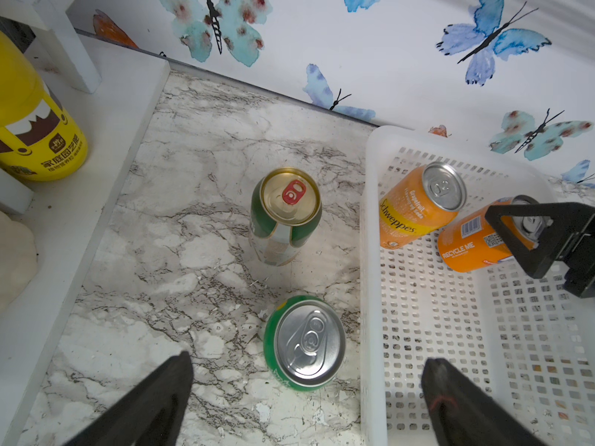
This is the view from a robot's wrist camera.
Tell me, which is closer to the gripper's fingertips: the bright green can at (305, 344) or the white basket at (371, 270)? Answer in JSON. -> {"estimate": "bright green can"}
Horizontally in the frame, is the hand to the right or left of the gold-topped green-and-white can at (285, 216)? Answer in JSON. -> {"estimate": "right"}
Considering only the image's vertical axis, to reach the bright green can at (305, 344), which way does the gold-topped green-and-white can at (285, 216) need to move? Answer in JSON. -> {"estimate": "down"}
